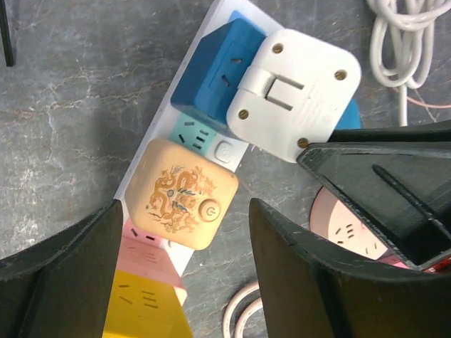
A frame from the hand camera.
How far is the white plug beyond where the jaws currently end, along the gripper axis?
The forward distance from the fingertips along the approach axis to the white plug is 5.4 centimetres.
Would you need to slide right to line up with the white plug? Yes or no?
yes
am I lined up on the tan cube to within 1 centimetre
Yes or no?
no
